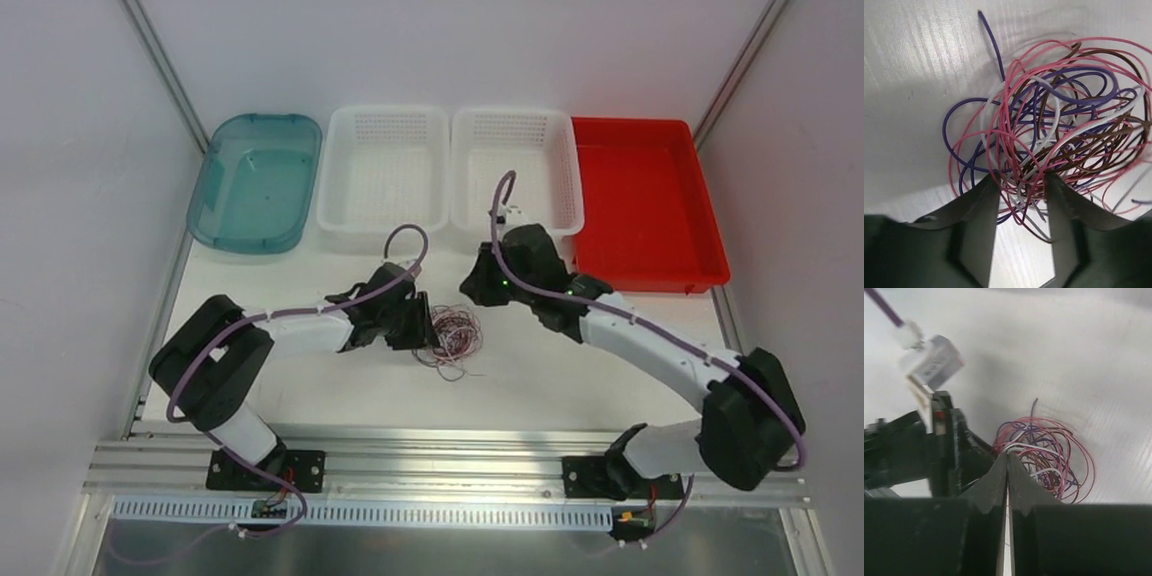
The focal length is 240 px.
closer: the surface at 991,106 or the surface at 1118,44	the surface at 991,106
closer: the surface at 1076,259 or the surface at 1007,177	the surface at 1076,259
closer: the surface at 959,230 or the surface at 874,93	the surface at 959,230
